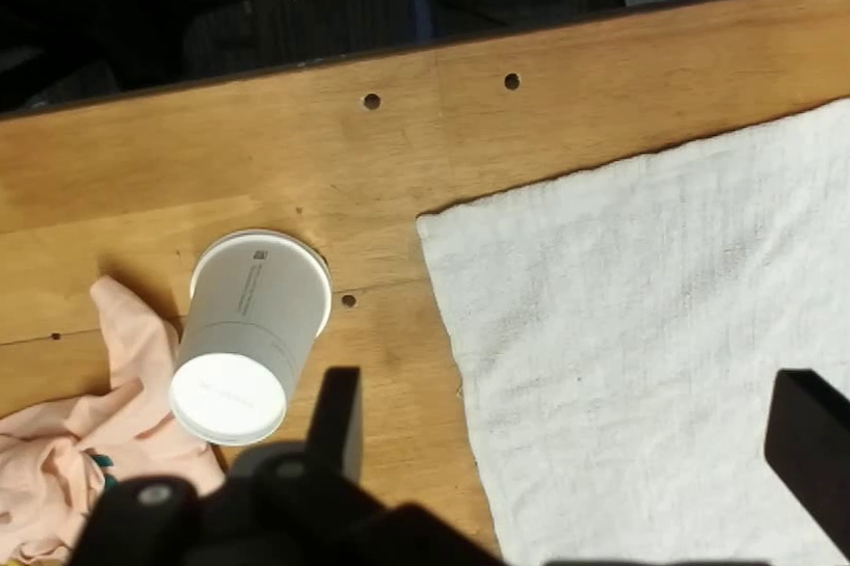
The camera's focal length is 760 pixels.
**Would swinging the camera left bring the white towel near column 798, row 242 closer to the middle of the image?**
no

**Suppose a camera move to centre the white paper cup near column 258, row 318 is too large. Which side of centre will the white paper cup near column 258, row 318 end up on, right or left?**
right

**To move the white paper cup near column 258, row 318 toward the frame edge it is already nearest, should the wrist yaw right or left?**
right

